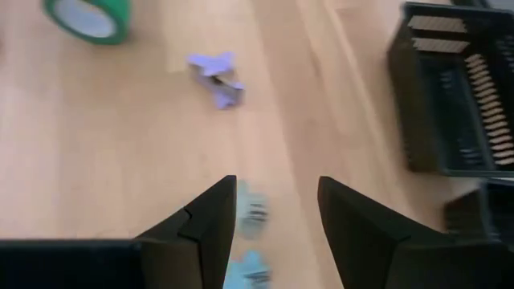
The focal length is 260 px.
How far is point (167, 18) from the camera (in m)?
0.262
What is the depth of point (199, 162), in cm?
21.9
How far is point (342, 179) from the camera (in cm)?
22.7
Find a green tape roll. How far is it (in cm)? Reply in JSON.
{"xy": [95, 19], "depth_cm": 23.0}
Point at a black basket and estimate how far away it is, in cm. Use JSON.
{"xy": [479, 213], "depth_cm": 17.9}
